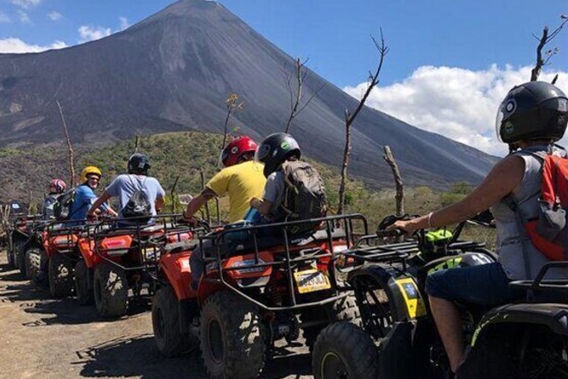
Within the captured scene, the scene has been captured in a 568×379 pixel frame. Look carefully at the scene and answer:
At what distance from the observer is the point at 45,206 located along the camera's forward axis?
14.2 metres

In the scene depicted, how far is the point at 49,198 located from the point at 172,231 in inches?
274

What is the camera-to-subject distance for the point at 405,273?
397 centimetres

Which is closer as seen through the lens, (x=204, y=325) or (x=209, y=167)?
(x=204, y=325)

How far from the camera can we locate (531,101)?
303 cm

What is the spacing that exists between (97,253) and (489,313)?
6.35 meters

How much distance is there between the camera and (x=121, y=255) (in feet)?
27.5

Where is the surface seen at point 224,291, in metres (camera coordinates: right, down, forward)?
(-0.53, 0.90, 5.50)

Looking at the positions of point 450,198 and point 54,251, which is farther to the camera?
point 450,198

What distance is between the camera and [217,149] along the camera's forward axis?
6156 centimetres

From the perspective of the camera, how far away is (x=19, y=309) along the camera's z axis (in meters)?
9.71

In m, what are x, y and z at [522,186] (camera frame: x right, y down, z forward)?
(1.14, -0.02, 2.94)

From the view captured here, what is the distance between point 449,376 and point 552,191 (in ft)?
4.66

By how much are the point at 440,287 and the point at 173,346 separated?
12.1 ft

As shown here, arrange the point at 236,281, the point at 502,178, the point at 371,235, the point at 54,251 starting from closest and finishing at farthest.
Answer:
1. the point at 502,178
2. the point at 371,235
3. the point at 236,281
4. the point at 54,251

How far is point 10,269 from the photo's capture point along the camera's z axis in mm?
15665

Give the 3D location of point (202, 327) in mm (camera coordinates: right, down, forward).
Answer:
(-727, 1233, 5570)

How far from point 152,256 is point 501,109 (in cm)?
603

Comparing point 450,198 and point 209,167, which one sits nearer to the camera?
point 450,198

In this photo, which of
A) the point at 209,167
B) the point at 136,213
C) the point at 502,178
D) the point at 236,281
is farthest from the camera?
the point at 209,167

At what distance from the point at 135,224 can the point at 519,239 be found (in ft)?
20.7

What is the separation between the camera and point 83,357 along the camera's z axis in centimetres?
665

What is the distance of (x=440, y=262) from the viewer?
3971 mm
